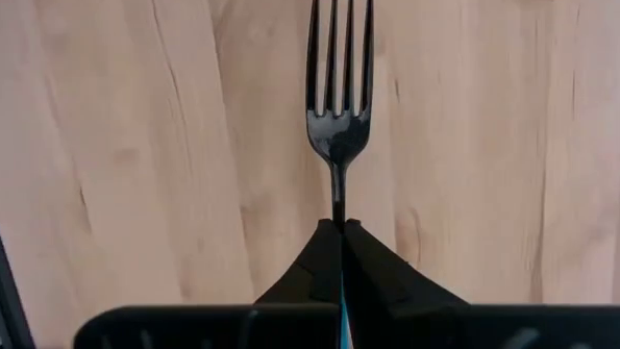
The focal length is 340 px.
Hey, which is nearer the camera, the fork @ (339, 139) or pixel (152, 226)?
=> fork @ (339, 139)
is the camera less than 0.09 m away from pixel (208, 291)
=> no
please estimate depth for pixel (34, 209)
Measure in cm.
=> 20.0
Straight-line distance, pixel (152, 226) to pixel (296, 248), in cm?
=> 8.8
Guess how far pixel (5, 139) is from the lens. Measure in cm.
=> 19.1
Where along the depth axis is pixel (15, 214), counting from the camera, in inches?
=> 7.9
